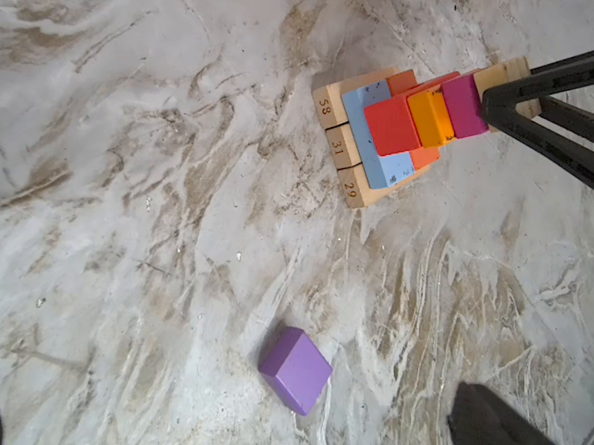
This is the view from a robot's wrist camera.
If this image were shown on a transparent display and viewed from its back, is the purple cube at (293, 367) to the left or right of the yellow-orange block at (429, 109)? Right
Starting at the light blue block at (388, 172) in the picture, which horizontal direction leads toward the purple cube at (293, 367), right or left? Left
